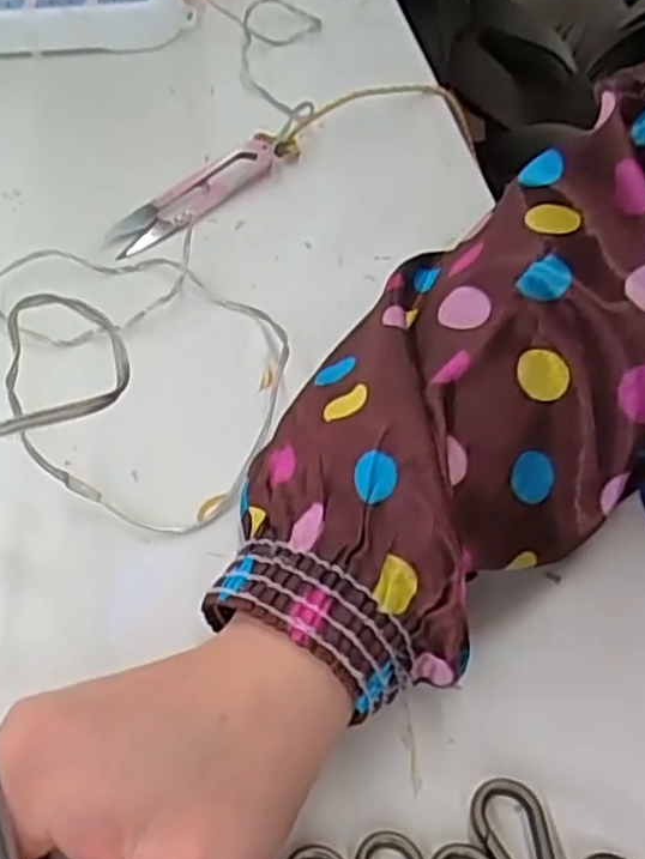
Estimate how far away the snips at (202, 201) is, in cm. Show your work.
Opposite edges: (109, 245), (276, 140)
True span ~ 10.2 cm
Apparent span = sqrt((276 - 109)**2 + (245 - 140)**2) = 197 px
Focal length ~ 810 px
Distance from the camera = focal length * true span / apparent span = 810 * 10.2 / 197 = 41.9 cm
